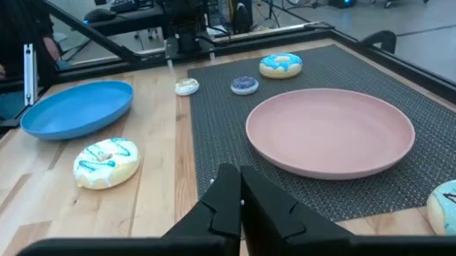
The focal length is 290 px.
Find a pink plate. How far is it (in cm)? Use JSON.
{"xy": [331, 134], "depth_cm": 37.8}
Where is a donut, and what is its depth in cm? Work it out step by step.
Pixel: (106, 163)
Edge pixels: (74, 175), (138, 153)
Size in the image = sqrt((138 - 74)**2 + (175 - 153)**2) = 68 px
Real size ~ 8.0 cm
Distance = focal length * real size / size in the image = 290 * 8.0 / 68 = 34.1 cm
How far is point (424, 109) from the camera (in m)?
0.409
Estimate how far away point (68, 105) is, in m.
0.566
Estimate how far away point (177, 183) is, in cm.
34.5
